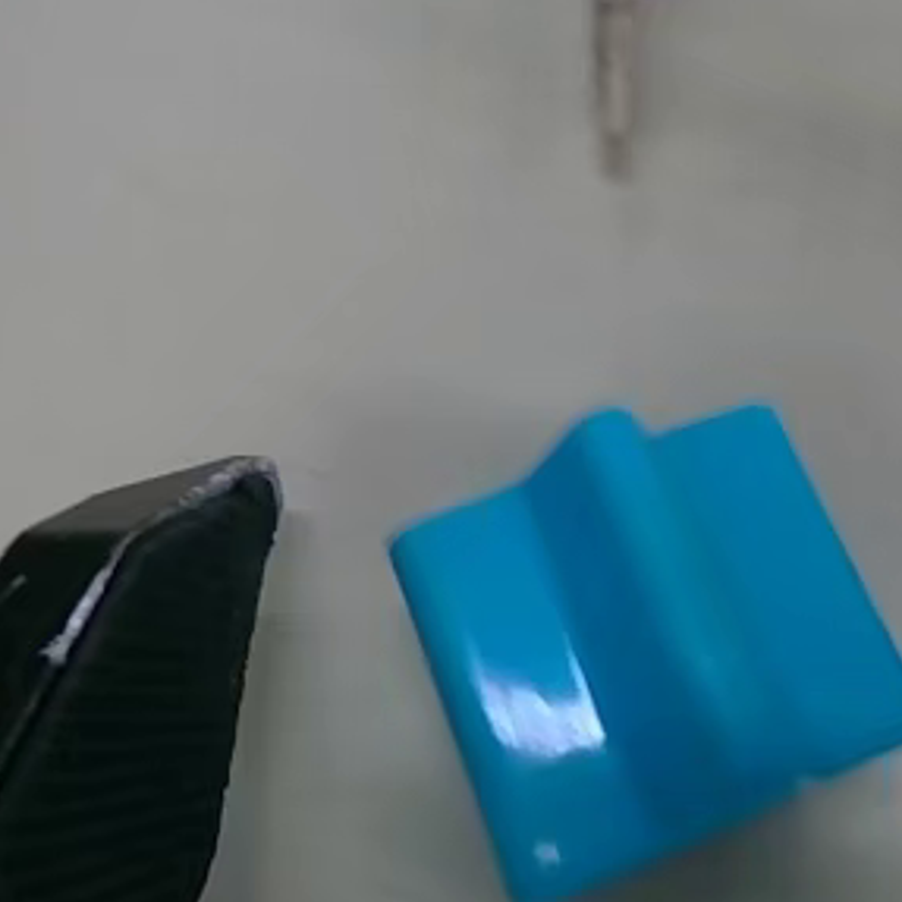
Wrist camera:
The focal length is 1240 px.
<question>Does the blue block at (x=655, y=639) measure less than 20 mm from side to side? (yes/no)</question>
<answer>no</answer>
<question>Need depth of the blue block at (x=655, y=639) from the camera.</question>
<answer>The z-distance from the camera to the blue block at (x=655, y=639) is 0.09 m.</answer>
